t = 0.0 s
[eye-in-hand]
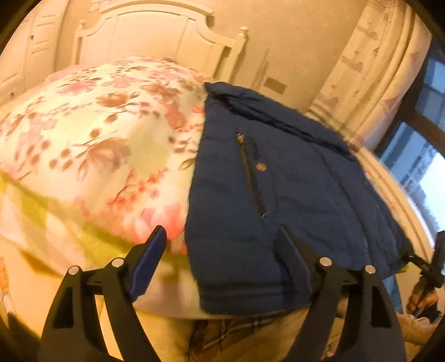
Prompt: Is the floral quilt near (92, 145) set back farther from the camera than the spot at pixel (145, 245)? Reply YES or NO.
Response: YES

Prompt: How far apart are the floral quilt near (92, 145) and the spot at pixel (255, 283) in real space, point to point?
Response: 0.20 m

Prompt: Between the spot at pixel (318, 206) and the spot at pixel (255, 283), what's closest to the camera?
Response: The spot at pixel (255, 283)

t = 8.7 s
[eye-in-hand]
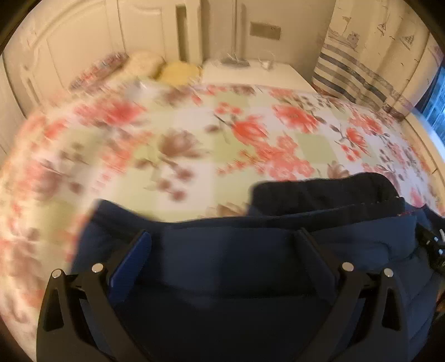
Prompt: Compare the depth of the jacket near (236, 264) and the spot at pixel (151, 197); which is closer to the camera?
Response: The jacket near (236, 264)

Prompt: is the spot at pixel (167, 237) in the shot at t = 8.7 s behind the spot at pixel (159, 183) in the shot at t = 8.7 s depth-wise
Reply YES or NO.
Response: NO

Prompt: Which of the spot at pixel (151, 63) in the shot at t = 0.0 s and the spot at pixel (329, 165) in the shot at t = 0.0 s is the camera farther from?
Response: The spot at pixel (151, 63) in the shot at t = 0.0 s

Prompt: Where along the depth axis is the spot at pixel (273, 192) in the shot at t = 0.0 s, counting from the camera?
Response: 0.19 m

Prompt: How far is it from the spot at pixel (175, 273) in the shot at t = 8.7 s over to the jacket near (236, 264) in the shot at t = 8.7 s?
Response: 0.04 m

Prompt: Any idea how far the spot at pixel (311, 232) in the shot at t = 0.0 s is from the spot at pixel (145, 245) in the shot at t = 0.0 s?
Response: 0.16 m

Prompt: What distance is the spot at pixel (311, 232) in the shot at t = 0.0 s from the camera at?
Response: 0.16 m

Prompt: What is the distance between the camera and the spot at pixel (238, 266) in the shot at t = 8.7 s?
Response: 0.09 m

